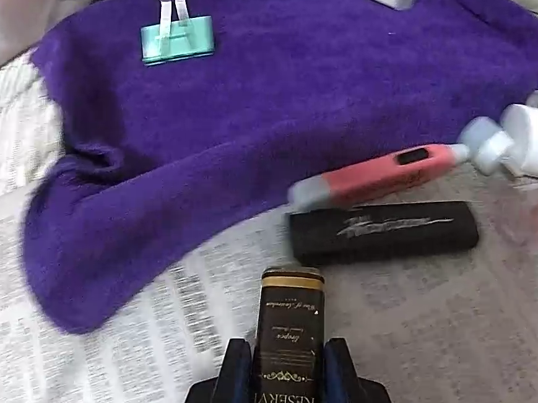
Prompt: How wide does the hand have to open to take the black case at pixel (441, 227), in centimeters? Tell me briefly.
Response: About 2.1 cm, judging by the image.

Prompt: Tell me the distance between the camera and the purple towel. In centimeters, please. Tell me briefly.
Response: It's roughly 19.7 cm from the lens.

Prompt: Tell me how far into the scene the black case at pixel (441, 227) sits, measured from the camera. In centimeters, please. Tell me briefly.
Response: Roughly 14.2 cm.

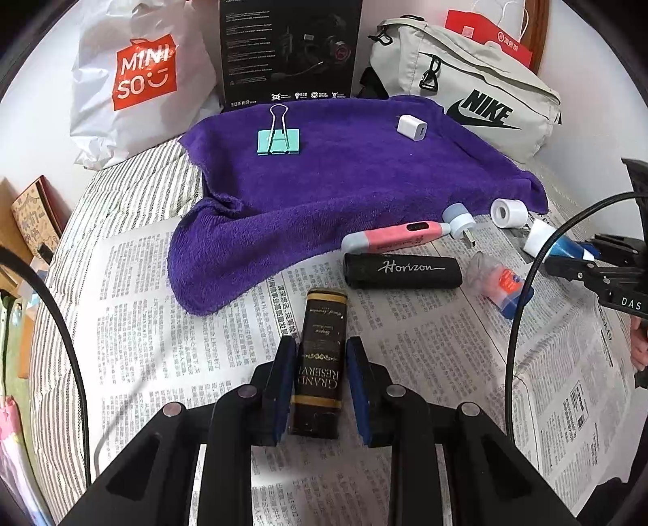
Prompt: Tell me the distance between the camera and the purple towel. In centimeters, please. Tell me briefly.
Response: It's roughly 12.0 cm from the lens.

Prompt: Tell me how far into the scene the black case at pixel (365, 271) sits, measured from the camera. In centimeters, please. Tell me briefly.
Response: Roughly 14.2 cm.

